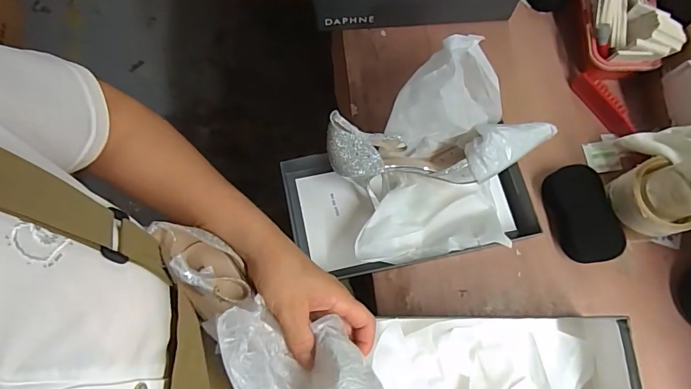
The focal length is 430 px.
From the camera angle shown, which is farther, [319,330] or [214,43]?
[214,43]

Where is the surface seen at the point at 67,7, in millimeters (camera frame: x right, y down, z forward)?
(-930, -626, 1444)

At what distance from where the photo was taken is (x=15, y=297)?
210mm

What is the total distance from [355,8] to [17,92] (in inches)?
18.06

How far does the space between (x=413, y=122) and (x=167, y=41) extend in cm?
124.0

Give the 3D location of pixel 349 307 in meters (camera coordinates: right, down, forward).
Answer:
(0.004, 0.099, 0.380)

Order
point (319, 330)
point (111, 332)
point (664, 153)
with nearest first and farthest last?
point (111, 332) < point (319, 330) < point (664, 153)

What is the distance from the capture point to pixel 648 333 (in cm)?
53.1

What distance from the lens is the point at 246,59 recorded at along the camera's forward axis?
1432 millimetres

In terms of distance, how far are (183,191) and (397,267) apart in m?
0.283

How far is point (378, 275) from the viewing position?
54.8 centimetres

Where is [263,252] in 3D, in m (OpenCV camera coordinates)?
(-0.069, 0.049, 0.363)

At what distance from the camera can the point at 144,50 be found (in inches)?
57.88

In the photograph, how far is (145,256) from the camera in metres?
0.289

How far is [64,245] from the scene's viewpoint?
24.2 cm

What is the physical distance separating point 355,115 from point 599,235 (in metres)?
0.351

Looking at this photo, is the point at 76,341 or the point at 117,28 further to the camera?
the point at 117,28

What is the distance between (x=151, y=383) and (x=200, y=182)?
0.179m

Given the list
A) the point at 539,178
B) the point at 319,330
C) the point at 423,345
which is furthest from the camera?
the point at 539,178

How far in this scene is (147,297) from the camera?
0.283 m

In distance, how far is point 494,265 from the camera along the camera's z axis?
0.557 m

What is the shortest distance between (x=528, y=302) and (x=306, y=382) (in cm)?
32.1

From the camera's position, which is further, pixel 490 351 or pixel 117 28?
pixel 117 28
